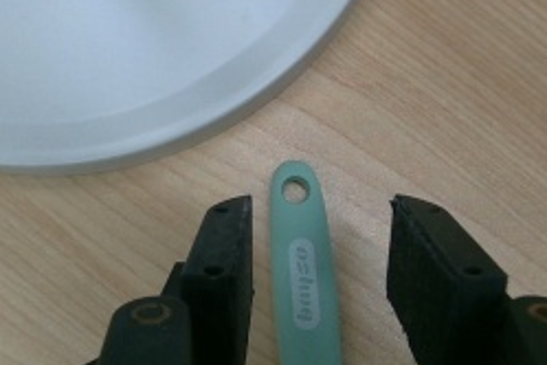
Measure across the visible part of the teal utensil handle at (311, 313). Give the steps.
True span ≈ 1.7 cm
Endpoints: (275, 317), (336, 312)
Span in the image = √((336 − 275)² + (317 − 312)²) = 61 px
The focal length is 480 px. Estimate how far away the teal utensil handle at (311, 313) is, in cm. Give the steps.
Distance from the camera = focal length × true span / span in the image = 480 × 1.7 / 61 = 13.4 cm
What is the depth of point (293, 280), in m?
0.132
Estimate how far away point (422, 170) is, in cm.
14.3
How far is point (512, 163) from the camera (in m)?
0.143
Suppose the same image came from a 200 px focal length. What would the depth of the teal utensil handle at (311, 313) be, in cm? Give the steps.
Distance from the camera = focal length × true span / span in the image = 200 × 1.7 / 61 = 5.6 cm
